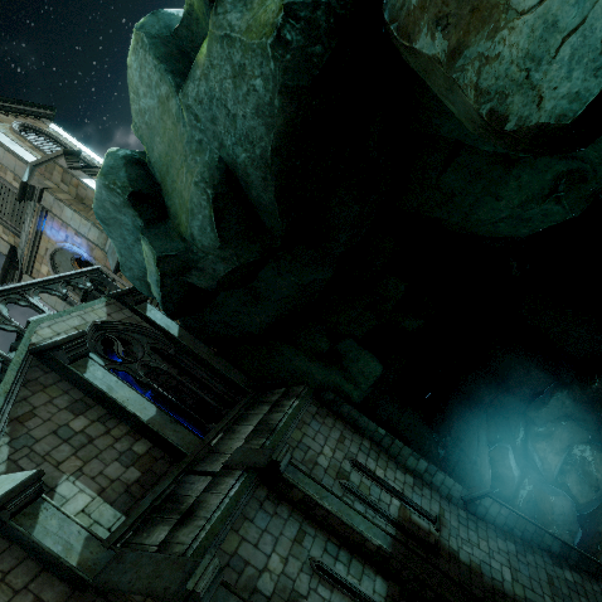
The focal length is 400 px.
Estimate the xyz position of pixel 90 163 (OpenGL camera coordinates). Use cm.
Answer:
(-1031, 665, -2175)

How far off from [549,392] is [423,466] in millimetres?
10486

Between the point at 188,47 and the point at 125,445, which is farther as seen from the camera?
the point at 125,445

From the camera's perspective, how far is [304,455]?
10248 mm

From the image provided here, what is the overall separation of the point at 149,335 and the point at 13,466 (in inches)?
208

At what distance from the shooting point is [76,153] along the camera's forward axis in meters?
18.4

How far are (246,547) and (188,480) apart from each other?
78.2 inches

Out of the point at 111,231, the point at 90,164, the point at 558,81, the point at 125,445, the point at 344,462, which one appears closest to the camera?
the point at 558,81

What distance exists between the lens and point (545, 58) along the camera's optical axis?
165 inches

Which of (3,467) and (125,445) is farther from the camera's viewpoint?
(125,445)

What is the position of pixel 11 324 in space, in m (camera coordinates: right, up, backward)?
(-6.96, -0.65, -10.45)

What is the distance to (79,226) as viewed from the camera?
698 inches

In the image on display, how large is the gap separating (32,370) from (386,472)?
944 centimetres

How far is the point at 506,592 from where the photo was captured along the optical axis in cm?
945

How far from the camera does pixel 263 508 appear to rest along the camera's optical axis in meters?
8.38

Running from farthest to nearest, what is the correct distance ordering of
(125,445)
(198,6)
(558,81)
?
1. (125,445)
2. (198,6)
3. (558,81)

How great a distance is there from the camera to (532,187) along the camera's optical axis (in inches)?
353

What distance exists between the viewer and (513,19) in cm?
418

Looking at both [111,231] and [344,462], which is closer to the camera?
[111,231]

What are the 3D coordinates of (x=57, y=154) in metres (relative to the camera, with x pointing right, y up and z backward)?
(-9.77, 5.80, -17.97)

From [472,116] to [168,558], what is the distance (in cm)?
804

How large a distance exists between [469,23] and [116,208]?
731 centimetres

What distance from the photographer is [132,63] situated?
8.11m
